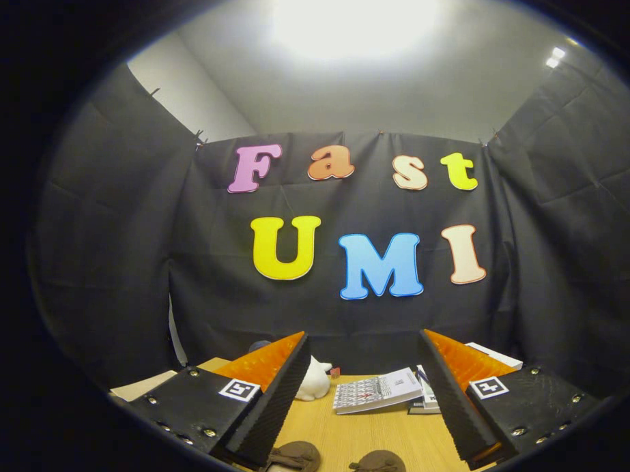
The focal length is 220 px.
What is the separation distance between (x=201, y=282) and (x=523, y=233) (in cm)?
156.9

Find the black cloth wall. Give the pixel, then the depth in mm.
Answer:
(358, 313), 865 mm

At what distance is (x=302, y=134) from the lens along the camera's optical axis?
1.214 metres

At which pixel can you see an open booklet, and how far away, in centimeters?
(375,391), 44.5 centimeters

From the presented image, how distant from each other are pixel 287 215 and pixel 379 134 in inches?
30.05

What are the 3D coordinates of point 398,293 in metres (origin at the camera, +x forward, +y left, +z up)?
(0.859, -0.344, -0.278)

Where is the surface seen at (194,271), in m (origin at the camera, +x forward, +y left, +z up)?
(1.017, 0.625, -0.189)

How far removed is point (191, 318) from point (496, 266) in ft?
5.027

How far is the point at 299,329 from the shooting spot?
884 mm

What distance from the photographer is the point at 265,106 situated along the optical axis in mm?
2240

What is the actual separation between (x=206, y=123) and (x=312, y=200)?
1.720 meters

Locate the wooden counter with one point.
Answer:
[365, 436]

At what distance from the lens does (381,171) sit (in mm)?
1064

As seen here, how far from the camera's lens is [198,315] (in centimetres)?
95.2

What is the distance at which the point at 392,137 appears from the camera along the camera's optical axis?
113.5cm

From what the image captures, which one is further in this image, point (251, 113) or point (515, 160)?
point (251, 113)

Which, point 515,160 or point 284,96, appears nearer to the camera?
point 515,160

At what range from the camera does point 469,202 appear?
3.008ft

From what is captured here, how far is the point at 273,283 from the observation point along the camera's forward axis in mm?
967

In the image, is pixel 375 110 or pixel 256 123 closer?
pixel 375 110
